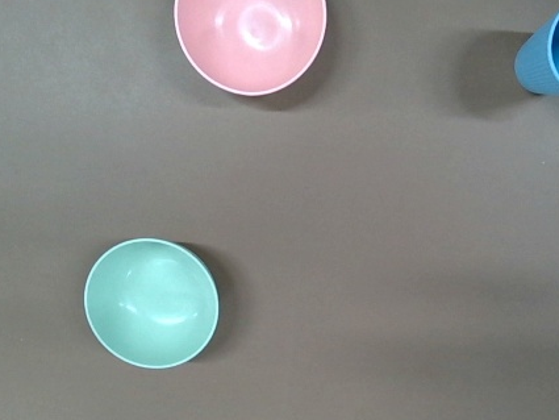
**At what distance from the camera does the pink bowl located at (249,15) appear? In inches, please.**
20.0

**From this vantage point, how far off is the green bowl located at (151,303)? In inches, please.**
22.0

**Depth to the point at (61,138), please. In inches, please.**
21.6

